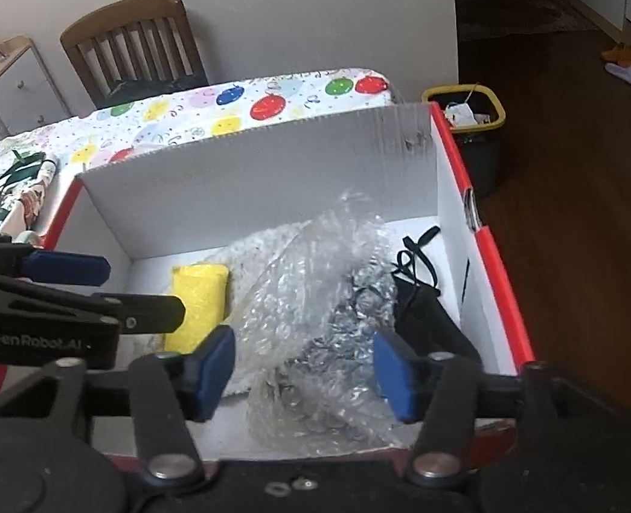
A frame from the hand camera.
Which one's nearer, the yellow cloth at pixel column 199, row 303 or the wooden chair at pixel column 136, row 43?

the yellow cloth

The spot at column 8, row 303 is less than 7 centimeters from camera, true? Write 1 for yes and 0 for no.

0

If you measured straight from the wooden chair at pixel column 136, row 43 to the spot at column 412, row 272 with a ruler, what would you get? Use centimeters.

~119 centimeters

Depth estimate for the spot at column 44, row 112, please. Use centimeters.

~117 centimeters

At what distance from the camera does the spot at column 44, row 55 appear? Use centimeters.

~114 centimeters

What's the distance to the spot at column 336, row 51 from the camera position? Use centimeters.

~120 centimeters

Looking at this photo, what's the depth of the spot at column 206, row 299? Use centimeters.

~30 centimeters

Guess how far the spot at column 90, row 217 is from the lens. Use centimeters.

~32 centimeters

